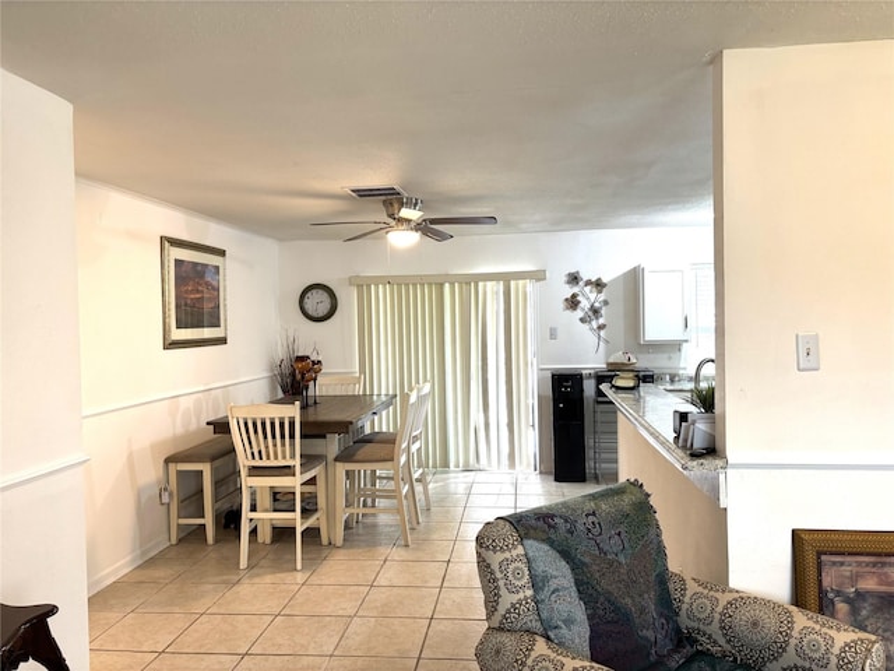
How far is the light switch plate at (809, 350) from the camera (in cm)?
202.0
